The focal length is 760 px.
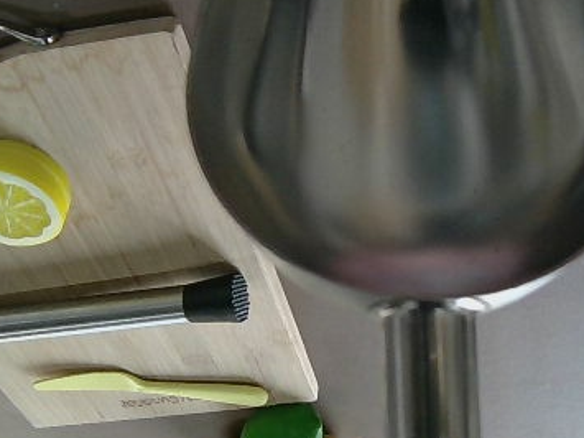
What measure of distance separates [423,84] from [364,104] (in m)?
0.01

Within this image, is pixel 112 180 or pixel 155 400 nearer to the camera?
pixel 112 180

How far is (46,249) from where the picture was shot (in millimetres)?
494

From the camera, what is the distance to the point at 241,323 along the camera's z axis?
53.6 cm

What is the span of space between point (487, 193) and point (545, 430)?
569mm

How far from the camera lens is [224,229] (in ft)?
1.55

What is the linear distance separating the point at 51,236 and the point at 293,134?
0.34m

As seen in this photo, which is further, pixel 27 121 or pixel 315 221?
pixel 27 121

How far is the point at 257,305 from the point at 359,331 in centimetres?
8.6

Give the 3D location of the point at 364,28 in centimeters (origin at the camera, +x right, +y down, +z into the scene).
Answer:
(1.3, -3.5, 14.1)

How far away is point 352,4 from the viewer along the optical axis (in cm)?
14.3

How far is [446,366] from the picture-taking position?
0.377 feet

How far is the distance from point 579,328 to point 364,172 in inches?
18.03

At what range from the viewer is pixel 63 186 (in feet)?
1.46

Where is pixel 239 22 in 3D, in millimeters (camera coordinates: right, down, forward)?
(-10, -39, 153)

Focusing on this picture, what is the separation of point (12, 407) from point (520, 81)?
61.8cm

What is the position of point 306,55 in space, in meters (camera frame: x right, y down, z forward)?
(0.003, -0.031, 0.144)

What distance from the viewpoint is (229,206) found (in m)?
0.15

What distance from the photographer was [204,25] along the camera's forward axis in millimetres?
161

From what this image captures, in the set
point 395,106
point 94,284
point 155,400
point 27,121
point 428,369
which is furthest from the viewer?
point 155,400

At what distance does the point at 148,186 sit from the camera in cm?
45.2

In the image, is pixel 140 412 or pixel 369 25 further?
pixel 140 412

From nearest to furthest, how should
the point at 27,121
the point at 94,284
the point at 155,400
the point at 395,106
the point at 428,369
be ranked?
the point at 428,369 → the point at 395,106 → the point at 27,121 → the point at 94,284 → the point at 155,400
